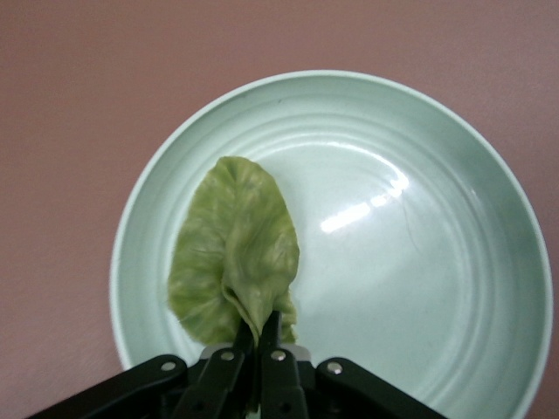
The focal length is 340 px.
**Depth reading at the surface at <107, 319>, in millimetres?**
163 mm

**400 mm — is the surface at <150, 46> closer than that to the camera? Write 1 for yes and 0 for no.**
1

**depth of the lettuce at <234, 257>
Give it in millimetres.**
153 mm

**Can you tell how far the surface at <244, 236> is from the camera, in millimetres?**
159 mm

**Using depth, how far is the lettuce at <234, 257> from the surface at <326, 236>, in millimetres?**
54 mm

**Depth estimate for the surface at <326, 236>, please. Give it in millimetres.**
183 mm

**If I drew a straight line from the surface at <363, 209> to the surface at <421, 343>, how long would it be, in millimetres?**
74 mm

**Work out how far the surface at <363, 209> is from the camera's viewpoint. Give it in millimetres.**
187 mm

